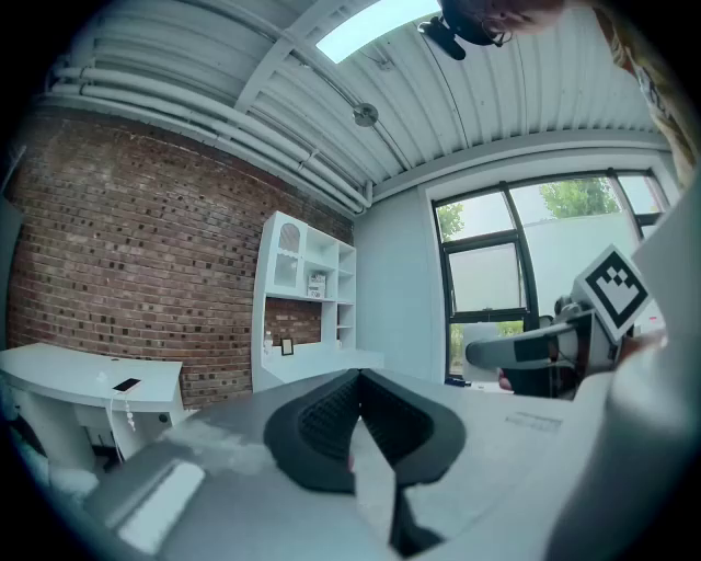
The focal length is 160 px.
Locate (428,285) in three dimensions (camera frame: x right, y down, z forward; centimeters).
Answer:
(77.4, 3.8, 162.3)

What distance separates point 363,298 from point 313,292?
71.6cm

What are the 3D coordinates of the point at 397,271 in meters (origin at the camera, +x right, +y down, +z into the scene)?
(0.499, -0.123, 1.875)

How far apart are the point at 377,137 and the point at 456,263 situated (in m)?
1.702

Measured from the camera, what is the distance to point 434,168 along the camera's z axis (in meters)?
1.635

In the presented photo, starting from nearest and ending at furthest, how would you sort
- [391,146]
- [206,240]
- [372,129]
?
1. [206,240]
2. [372,129]
3. [391,146]

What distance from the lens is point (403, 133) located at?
4.513 feet

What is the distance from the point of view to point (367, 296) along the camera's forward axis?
2053mm

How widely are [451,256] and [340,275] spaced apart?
4.479 ft

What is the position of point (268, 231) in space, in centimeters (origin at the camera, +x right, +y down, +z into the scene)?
(-68.3, -40.3, 121.2)

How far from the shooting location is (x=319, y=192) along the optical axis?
180.3cm

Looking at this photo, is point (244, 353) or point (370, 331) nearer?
point (244, 353)

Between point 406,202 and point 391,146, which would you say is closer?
point 391,146

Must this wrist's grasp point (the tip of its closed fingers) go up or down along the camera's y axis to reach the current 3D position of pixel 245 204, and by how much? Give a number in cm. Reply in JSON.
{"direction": "up", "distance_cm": 76.0}

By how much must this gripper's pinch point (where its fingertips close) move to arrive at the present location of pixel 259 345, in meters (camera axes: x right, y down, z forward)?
(-0.669, 0.393, 0.907)

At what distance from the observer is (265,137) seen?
1026mm

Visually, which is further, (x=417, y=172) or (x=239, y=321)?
(x=417, y=172)

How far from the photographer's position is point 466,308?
1643mm

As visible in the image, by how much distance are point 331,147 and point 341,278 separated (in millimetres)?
1567

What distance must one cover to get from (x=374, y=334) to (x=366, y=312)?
285 mm

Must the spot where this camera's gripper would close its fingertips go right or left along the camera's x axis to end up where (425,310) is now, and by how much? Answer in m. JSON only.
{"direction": "right", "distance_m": 0.723}

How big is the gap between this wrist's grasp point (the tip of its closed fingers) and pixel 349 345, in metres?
1.733

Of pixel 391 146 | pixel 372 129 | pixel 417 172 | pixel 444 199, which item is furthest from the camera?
pixel 444 199

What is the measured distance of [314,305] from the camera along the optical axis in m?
1.741

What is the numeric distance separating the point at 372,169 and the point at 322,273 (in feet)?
5.018

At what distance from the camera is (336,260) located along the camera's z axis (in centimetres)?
167.8

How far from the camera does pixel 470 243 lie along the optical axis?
1.644 m
